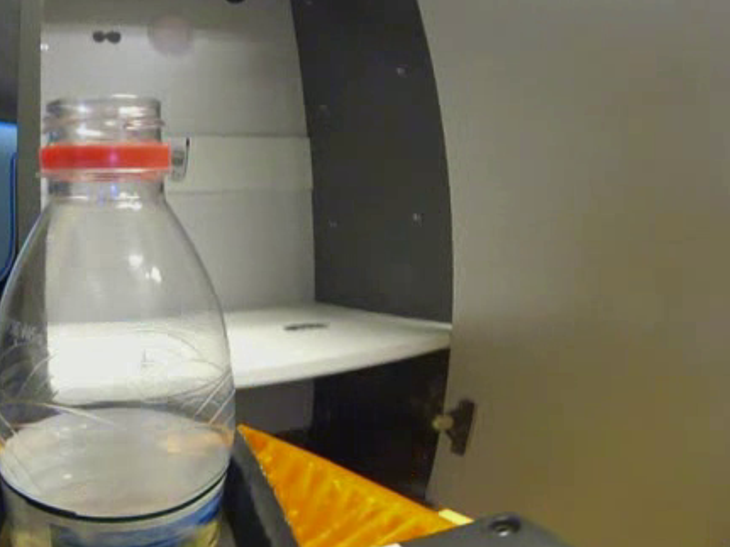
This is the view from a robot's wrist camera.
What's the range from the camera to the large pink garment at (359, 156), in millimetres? large pink garment not visible
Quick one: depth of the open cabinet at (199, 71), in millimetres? 613
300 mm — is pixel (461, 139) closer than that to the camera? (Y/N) N
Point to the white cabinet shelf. (317, 339)
